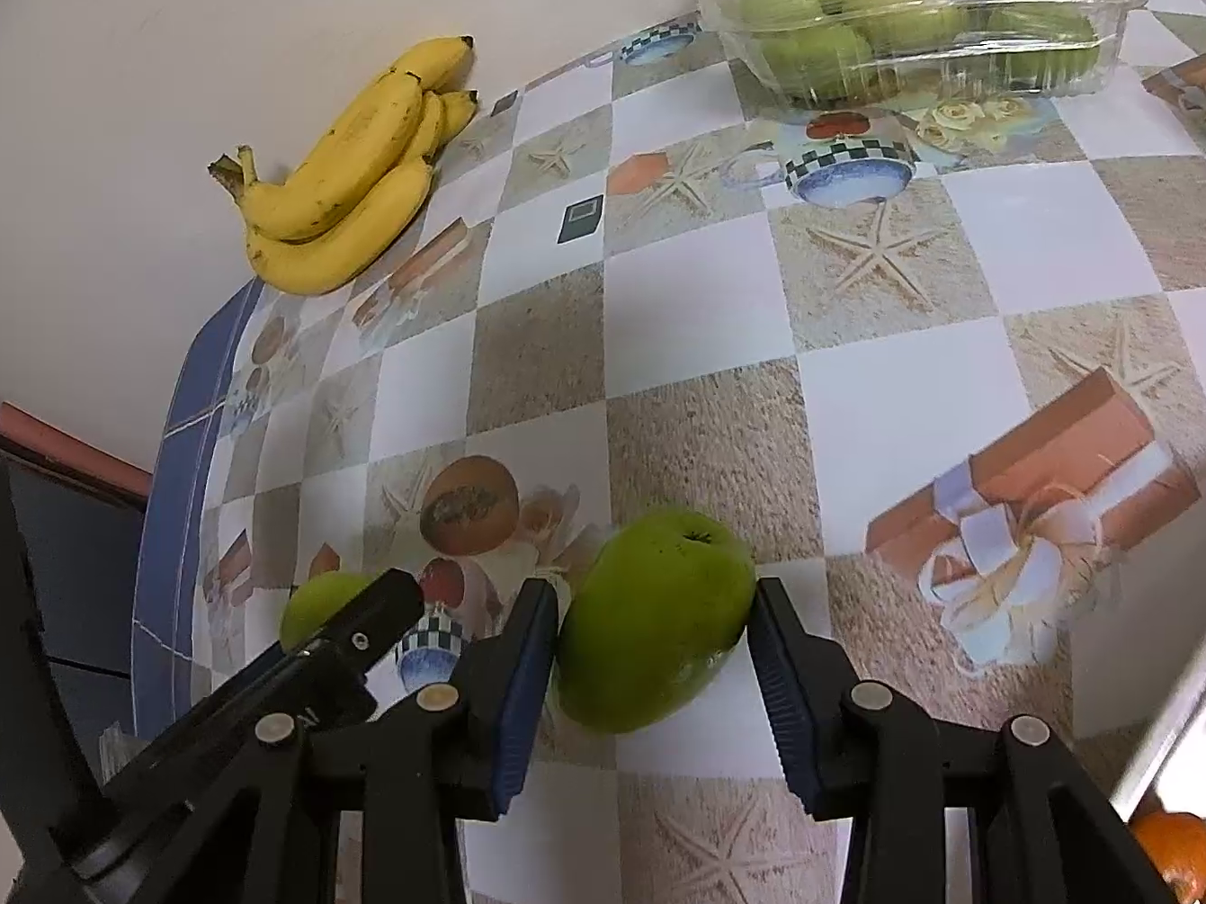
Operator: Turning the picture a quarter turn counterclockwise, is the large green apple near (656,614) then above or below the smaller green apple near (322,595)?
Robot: above
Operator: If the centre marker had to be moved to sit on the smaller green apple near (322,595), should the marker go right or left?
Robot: left
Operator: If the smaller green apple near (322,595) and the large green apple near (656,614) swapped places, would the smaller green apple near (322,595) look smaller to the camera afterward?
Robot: no
